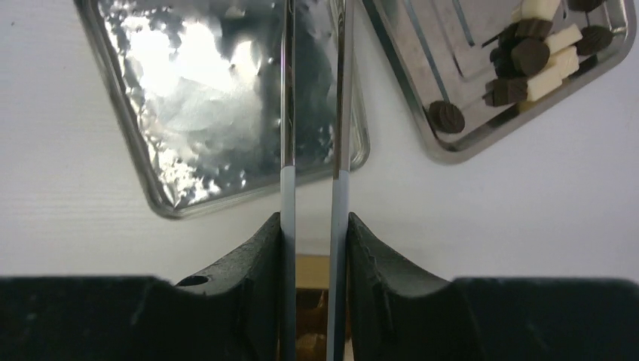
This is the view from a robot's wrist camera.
Query: Pushed sideways the long way to the frame's border, which border does the tray at (438, 34) hit, left or right?
Result: left
Query: Were the photo reflected across its vertical midline, where would the tray at (438, 34) end up, left or right?
Result: left
